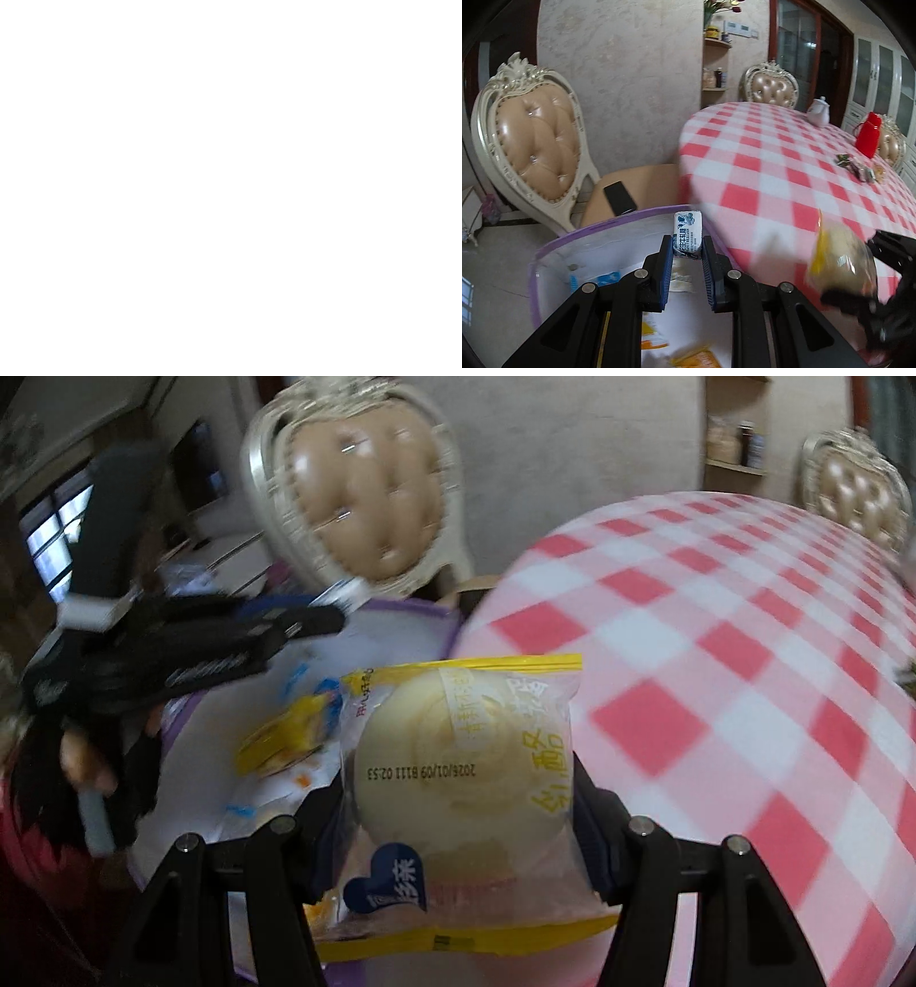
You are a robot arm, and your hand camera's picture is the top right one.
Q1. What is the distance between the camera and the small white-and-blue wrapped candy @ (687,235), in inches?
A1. The depth is 4.6 inches.

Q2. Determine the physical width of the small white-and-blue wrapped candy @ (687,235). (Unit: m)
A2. 0.020 metres

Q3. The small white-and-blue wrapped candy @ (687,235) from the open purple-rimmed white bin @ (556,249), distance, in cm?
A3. Straight line: 18.4 centimetres.

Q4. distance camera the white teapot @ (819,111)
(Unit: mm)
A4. 577 millimetres.

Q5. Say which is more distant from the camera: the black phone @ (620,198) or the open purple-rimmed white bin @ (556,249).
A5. It's the black phone.

